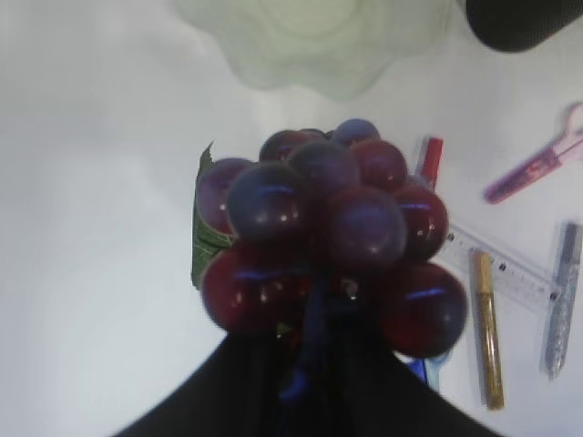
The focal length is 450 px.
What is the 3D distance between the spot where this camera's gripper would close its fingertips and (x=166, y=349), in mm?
294

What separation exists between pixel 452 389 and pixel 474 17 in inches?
12.31

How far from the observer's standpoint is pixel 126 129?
381 millimetres

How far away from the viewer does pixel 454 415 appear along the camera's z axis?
0.07 meters

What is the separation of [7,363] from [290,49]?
0.35 meters

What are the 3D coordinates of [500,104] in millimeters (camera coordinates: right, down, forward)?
(179, -85, 388)

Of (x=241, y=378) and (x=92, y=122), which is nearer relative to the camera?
(x=241, y=378)

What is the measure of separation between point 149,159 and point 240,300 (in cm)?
31.6

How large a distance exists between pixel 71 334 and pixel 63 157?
148 mm

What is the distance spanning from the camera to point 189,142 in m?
0.38

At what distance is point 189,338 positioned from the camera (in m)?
0.38

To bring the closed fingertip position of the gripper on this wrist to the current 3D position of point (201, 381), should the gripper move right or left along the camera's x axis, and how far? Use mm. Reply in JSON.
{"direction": "left", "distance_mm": 18}

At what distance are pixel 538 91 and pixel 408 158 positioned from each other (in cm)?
12.7

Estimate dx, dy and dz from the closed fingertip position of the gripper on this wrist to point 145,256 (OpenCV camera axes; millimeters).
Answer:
(-127, 13, 259)

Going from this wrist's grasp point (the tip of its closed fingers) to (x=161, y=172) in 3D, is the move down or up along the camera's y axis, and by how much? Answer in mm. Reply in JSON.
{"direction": "up", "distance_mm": 58}

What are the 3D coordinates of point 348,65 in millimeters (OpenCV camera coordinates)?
(48, -118, 385)

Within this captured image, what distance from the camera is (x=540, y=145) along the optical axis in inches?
15.29

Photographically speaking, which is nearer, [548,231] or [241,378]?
[241,378]

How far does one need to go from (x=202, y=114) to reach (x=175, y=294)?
0.15m

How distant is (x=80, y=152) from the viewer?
14.95 inches

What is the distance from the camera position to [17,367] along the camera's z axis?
1.233ft

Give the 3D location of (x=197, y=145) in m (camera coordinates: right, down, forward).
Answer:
(-0.081, -0.050, 0.382)

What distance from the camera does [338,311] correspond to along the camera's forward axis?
0.333ft

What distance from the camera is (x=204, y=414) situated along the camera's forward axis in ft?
0.22
